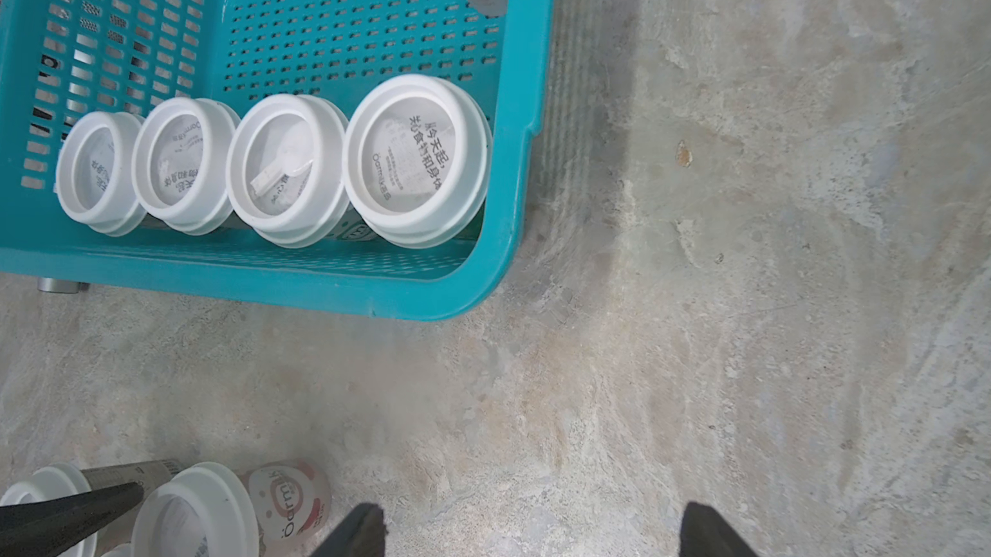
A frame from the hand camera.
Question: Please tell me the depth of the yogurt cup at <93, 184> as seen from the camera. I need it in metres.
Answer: ~0.280 m

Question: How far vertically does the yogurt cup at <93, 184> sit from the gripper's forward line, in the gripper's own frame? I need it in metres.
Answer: Up by 0.011 m

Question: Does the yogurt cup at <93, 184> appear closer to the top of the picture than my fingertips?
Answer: Yes

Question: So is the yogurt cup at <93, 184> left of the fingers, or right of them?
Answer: Left

